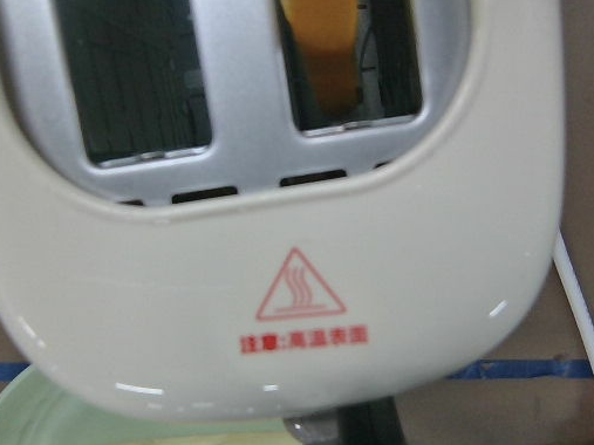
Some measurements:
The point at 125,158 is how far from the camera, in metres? Around 0.112 metres.
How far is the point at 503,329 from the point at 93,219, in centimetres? Best guess: 8.3 centimetres.
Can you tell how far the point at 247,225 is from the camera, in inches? The camera is 4.1 inches from the point at 247,225.
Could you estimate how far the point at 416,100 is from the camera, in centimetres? The point at 416,100 sits about 10.5 centimetres away.
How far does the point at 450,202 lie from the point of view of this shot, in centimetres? The depth is 10.2 centimetres.
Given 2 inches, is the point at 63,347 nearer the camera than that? No.
